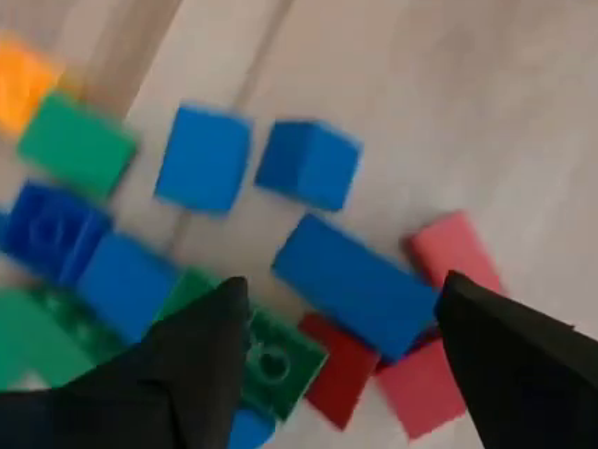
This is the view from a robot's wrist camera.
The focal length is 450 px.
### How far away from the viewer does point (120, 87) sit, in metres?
0.207 m

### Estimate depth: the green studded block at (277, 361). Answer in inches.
6.6 in

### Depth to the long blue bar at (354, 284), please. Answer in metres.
0.175 m

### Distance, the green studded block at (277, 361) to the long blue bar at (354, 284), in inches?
1.6 in

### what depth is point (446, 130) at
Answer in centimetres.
20.2 cm

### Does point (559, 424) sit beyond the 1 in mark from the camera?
yes

